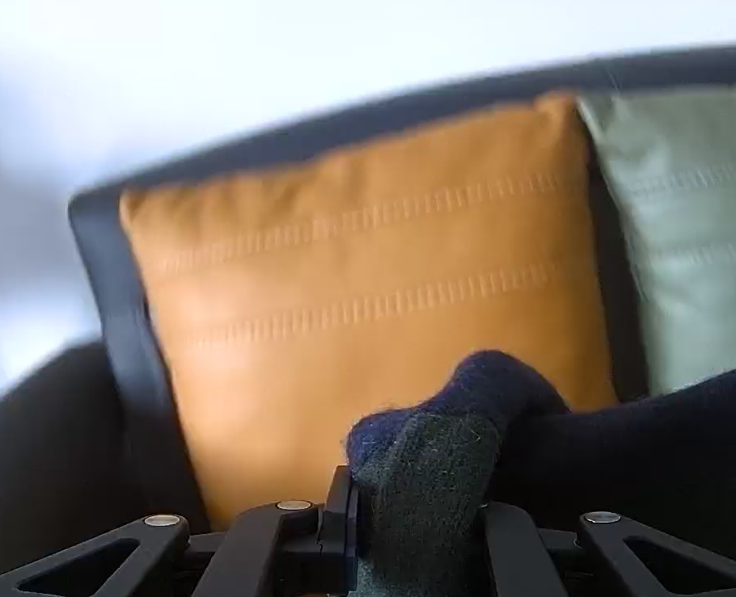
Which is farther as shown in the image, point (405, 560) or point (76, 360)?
point (76, 360)

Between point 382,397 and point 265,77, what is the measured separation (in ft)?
1.169

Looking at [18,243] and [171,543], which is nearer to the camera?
[171,543]

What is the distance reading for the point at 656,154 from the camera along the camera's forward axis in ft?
1.494

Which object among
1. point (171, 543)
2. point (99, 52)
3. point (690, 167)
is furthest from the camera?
point (99, 52)

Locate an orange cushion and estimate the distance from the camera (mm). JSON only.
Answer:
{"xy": [369, 303], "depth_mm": 481}

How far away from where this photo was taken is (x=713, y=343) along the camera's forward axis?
0.468m

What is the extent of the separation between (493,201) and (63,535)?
0.469m

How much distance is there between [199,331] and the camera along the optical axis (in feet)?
1.689

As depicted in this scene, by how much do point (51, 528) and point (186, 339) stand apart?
215mm

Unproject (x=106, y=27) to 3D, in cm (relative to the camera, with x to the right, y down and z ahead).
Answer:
(-28.9, -30.6, 57.6)

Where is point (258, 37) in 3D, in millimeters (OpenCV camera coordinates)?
(-114, -276, 585)

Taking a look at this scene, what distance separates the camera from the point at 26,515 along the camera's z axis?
0.442 meters

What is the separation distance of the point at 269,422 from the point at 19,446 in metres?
0.251

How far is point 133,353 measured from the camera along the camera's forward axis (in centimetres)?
59.4

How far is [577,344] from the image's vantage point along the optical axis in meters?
0.472

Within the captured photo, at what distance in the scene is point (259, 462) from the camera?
518 mm

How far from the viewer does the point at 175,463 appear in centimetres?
58.4
